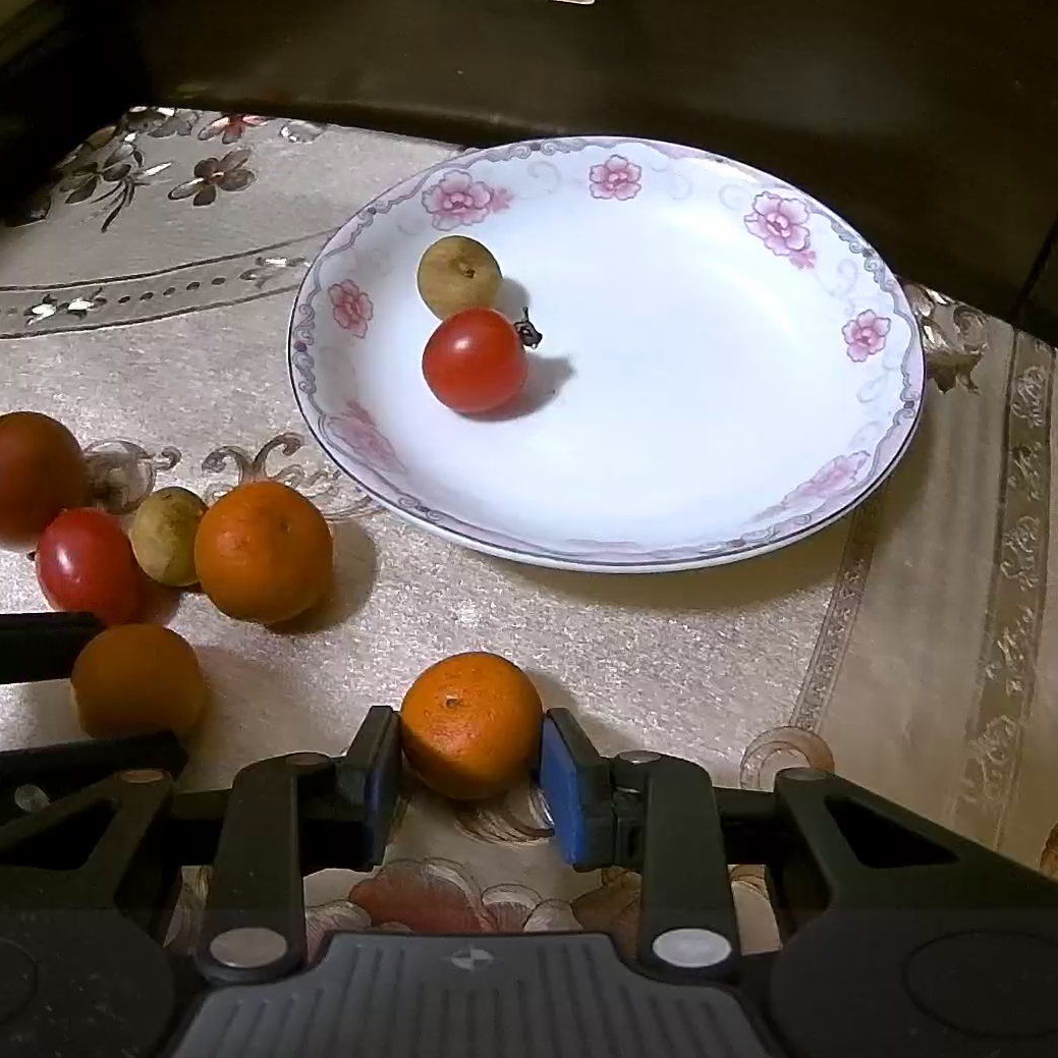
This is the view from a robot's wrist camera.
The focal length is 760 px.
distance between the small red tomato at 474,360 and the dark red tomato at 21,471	0.130m.
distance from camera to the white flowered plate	0.211m.
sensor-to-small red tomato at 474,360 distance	0.198m.
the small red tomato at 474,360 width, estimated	0.028m.
